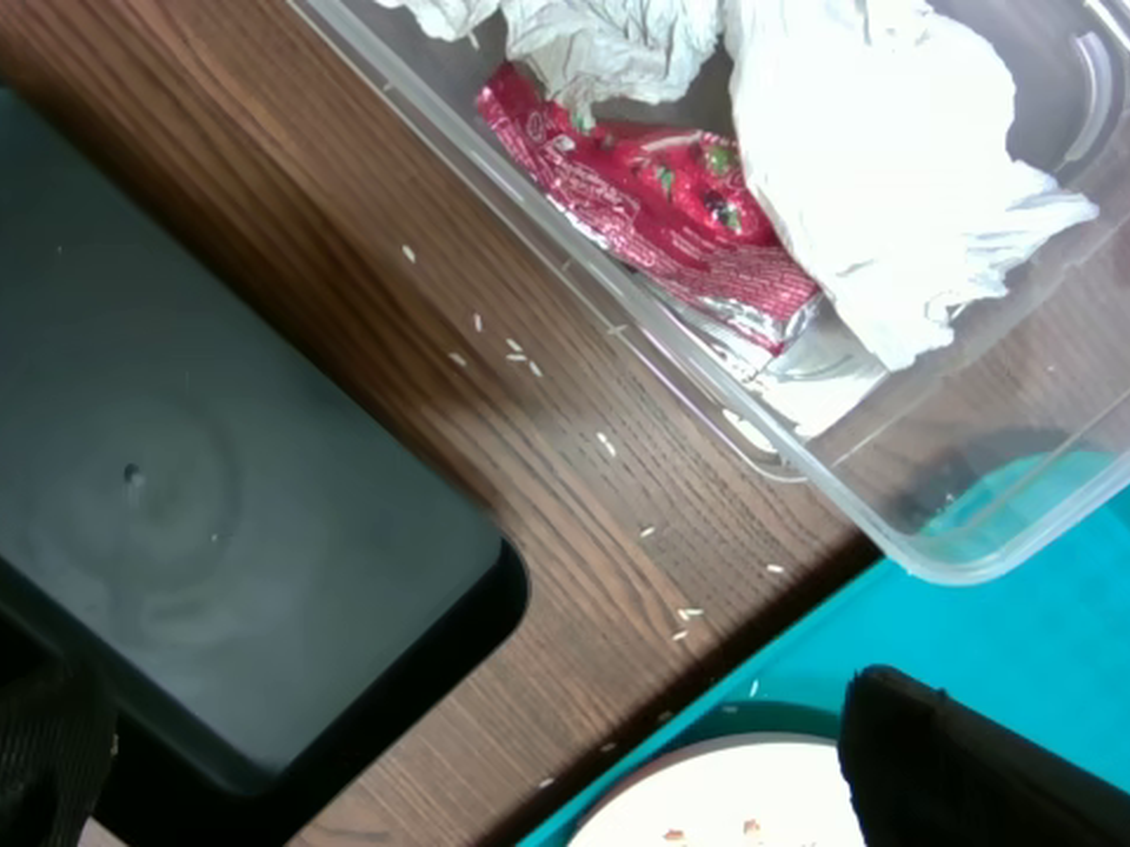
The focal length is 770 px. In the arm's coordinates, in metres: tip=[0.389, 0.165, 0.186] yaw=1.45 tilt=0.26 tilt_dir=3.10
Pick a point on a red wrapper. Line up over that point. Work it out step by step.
Red wrapper: at (643, 184)
Where the gripper would land: (487, 416)
Gap right in the image ≈ 0.048 m
Gap up in the image ≈ 0.079 m
Image right, in the arm's axes = (cos(yaw), sin(yaw)) = (cos(1.45), sin(1.45)) = (0.121, 0.993)
Image up, in the arm's axes = (-sin(yaw), cos(yaw)) = (-0.993, 0.121)
Move = gap right × image right + gap up × image up = 0.048 × (0.121, 0.993) + 0.079 × (-0.993, 0.121) = (-0.073, 0.057) m
Target = tip + move = (0.389, 0.165) + (-0.073, 0.057) = (0.316, 0.222) m
Length of the move = √((-0.073)² + 0.057²) = 0.093 m
Lined up before moving (within 0.02 m)? 0.093 ≥ 0.02, so no
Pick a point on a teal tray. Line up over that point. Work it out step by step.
Teal tray: at (1077, 648)
Where the gripper would land: (487, 416)
Gap right in the image ≈ 0.228 m
Gap up in the image ≈ -0.086 m
Image right, in the arm's axes = (cos(yaw), sin(yaw)) = (cos(1.45), sin(1.45)) = (0.121, 0.993)
Image up, in the arm's axes = (-sin(yaw), cos(yaw)) = (-0.993, 0.121)
Move = gap right × image right + gap up × image up = 0.228 × (0.121, 0.993) + (-0.086) × (-0.993, 0.121) = (0.113, 0.216) m
Target = tip + move = (0.389, 0.165) + (0.113, 0.216) = (0.502, 0.381) m
Length of the move = √(0.113² + 0.216²) = 0.244 m
Lined up before moving (within 0.02 m)? 0.244 ≥ 0.02, so no
